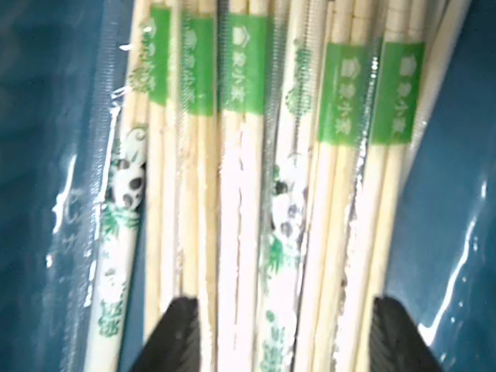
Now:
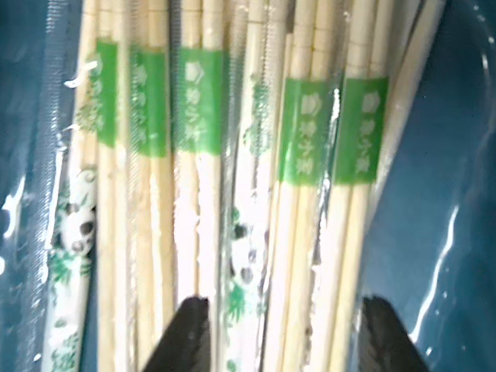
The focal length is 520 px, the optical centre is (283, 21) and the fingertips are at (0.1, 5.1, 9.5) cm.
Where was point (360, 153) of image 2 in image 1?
[397, 114]
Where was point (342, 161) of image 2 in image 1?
[379, 121]
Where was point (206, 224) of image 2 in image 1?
[248, 180]
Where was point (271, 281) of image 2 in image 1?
[309, 235]
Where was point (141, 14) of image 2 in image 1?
out of view
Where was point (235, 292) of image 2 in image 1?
[274, 245]
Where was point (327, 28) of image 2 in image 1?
out of view
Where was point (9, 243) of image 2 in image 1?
[64, 196]
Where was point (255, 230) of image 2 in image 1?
[295, 187]
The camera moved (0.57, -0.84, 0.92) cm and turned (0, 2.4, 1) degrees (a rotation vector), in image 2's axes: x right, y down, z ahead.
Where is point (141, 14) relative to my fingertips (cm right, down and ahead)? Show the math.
Match in image 1: out of view, so can't triangulate
Depth by eye ~ 14.2 cm
Right of the camera = (x - centre x) * depth / focal length = (141 - 283) * 14.2 / 520 = -3.9 cm
Down from the camera = (y - centre y) * depth / focal length = (14 - 21) * 14.2 / 520 = -0.2 cm
Offset = (right, down, depth) - fingertips = (-3.9, -0.2, 14.2) - (0.1, 5.1, 9.5) = (-4.0, -5.3, 4.7) cm
Between the fingers? no
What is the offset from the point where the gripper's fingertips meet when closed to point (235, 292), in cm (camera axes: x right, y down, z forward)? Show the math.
Match in image 1: (274, 245)
Lens distortion: small
With the camera's turn undone = (274, 245) rotated by (0, -2.4, -1) degrees = (256, 246)
Disparity in y = 246 - 292 = -46 px
Pixels from centre = 246 - 21 = 225 px
Depth = (focal length * move down - pixels from centre * move ahead) / disparity = (520 * (-0.84) - 225 * 0.92) / (-46) = (-436.8 - 207) / (-46) = -643.8 / (-46) = 14.0 cm
Right of the camera ~ -1.3 cm
Down from the camera ~ 6.8 cm
Offset = (right, down, depth) - fingertips = (-1.3, 6.8, 14.0) - (0.1, 5.1, 9.5) = (-1.4, 1.7, 4.5) cm
Between the fingers? no
